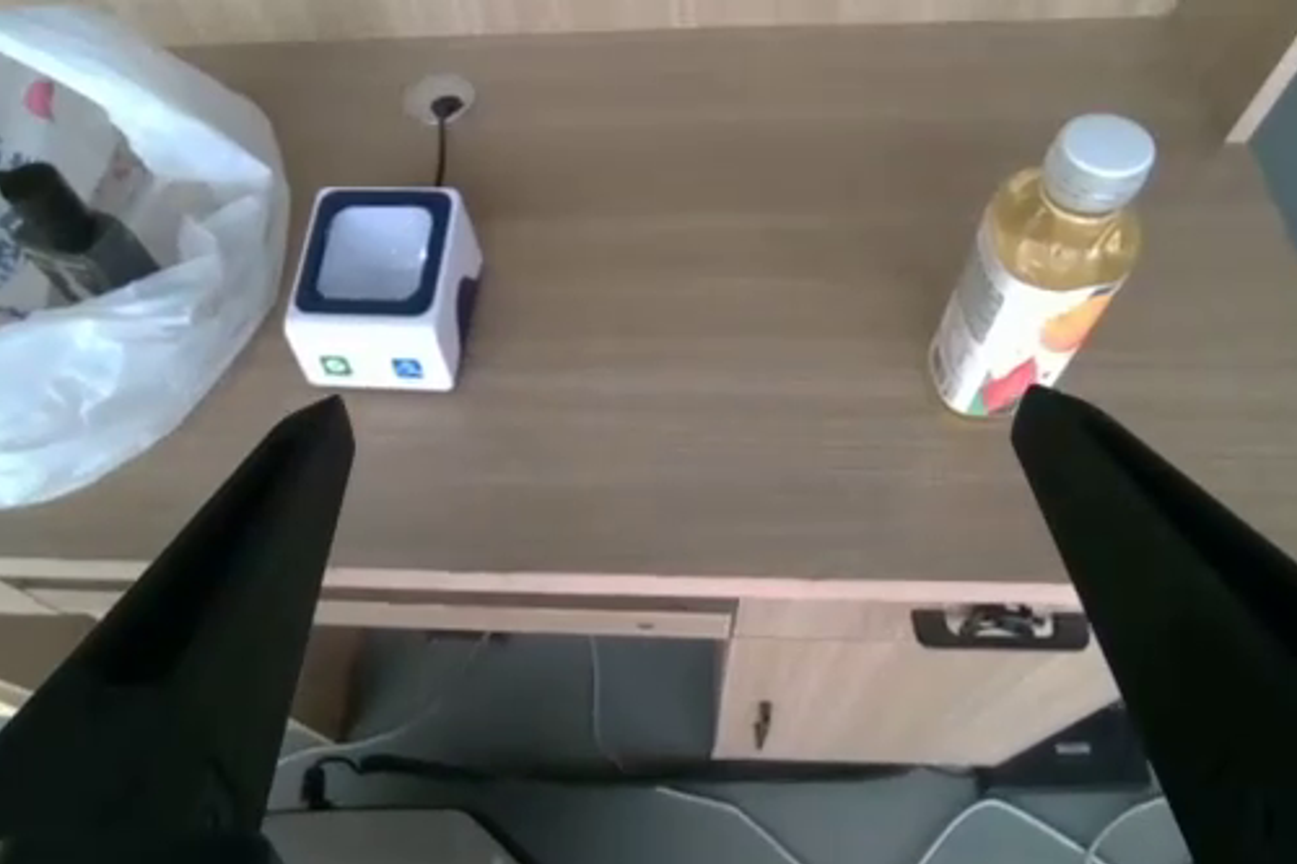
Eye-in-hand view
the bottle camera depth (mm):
392
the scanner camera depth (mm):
501
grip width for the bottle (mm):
68
